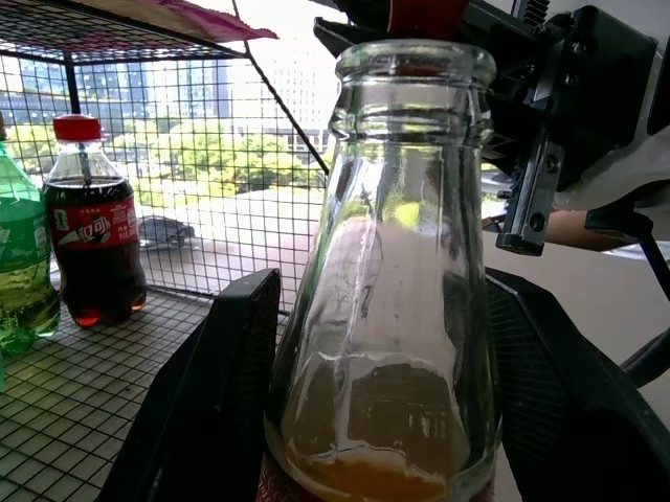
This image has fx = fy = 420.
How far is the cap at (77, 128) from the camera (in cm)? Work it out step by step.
Physical size ≈ 1.8 cm
Opposite edges: (77, 114), (77, 140)
Size in the image = 140 − 114 = 26 px
Depth = focal length × physical size ÷ size in the image = 420 × 1.8 ÷ 26 = 29.1 cm
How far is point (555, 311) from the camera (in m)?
0.072
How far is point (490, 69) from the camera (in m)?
0.075
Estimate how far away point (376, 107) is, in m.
0.073
